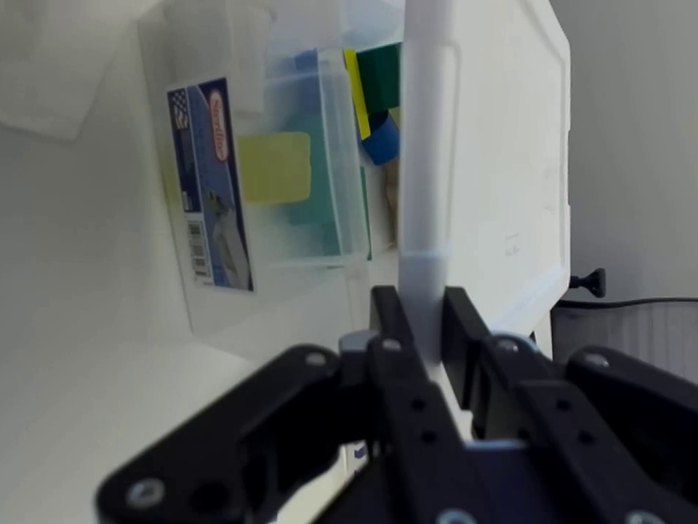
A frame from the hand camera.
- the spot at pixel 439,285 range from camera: 0.16 meters.
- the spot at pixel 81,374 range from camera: 0.21 meters.
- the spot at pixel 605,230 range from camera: 2.36 meters.
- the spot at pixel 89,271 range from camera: 0.21 meters.
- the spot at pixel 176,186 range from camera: 0.24 meters.
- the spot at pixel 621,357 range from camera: 0.12 meters.
